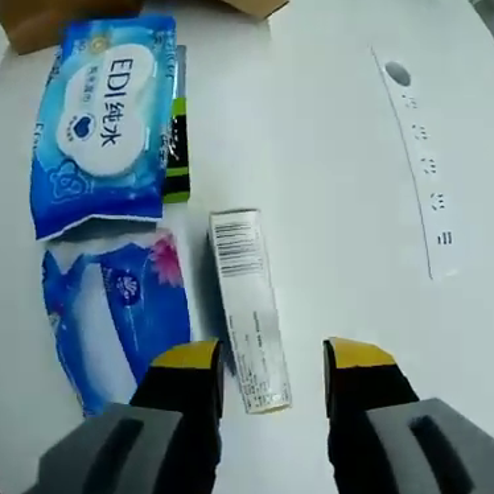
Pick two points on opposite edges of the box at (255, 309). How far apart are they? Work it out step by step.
True span: about 2.6 cm
Edges: (225, 315), (275, 306)
Span in pixels = sqrt((275 - 225)^2 + (315 - 306)^2) = 51 px
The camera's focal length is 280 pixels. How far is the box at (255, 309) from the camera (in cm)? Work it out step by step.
Distance = focal length * true span / span in pixels = 280 * 2.6 / 51 = 14.3 cm
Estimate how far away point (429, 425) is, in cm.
4.8
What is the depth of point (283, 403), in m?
0.134
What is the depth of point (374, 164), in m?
0.254
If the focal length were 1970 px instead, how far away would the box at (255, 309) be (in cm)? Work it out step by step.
Distance = focal length * true span / span in pixels = 1970 * 2.6 / 51 = 100.4 cm
